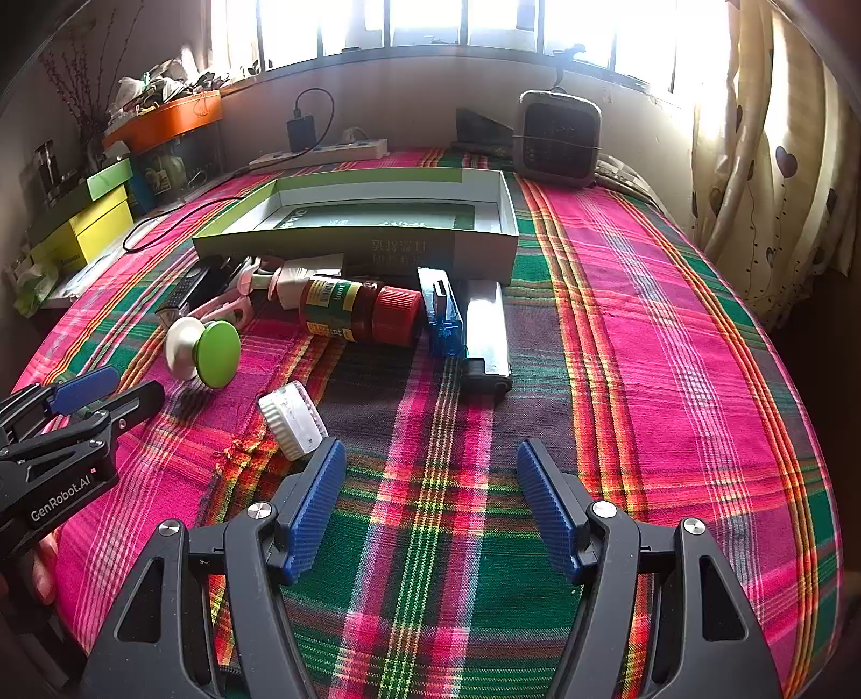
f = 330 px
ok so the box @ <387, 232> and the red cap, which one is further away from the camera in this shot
The box.
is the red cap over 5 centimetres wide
No.
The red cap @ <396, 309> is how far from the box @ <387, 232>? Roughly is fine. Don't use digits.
Seven centimetres.
